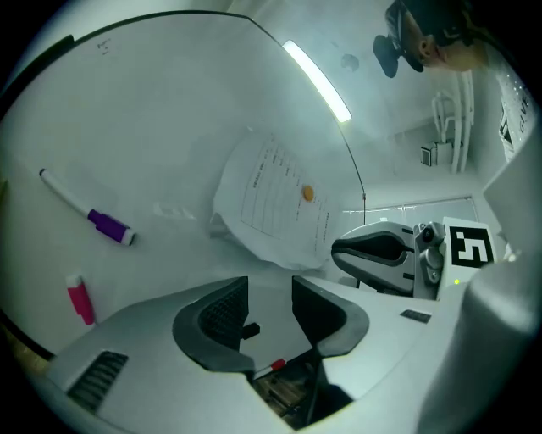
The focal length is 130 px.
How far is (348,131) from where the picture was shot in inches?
61.23

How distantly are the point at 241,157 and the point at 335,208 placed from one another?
0.317 metres

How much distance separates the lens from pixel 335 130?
483mm

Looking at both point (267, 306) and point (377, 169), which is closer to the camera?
point (267, 306)

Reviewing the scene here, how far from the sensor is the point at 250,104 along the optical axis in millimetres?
166

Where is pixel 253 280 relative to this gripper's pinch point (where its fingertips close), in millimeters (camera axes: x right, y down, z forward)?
(-31, 33, 49)

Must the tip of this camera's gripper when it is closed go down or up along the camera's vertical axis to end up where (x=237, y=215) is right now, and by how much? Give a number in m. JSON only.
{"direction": "up", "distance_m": 0.054}

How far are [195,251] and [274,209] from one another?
0.119m

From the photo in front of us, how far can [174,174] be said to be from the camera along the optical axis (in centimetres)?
10.3

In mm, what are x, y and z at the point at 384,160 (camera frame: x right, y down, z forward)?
(1794, -888, 1536)

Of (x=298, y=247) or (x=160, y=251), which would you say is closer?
(x=160, y=251)

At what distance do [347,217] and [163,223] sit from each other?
53.4cm

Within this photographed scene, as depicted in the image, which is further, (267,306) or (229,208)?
(267,306)

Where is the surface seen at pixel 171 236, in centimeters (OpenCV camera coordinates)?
(-9.2, 1.9, 10.1)

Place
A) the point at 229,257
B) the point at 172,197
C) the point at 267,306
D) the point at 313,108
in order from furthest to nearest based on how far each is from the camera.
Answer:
1. the point at 313,108
2. the point at 267,306
3. the point at 229,257
4. the point at 172,197

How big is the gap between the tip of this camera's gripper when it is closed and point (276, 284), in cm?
9.2

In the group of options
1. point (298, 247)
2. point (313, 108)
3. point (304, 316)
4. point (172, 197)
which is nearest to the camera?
point (304, 316)

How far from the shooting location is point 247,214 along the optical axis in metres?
0.158

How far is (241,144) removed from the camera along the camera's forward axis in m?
0.155

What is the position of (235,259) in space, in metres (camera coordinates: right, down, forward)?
(-0.042, 0.051, 0.143)

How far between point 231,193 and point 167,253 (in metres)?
0.092

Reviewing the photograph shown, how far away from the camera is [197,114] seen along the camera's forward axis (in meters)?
0.115

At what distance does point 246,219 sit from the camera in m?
0.157

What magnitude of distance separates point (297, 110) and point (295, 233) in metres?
0.300

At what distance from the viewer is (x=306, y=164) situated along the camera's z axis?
0.854 feet

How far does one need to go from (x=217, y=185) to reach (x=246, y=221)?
5.5 centimetres

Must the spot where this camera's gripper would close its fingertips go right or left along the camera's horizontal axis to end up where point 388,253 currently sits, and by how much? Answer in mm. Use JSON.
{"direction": "right", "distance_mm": 155}
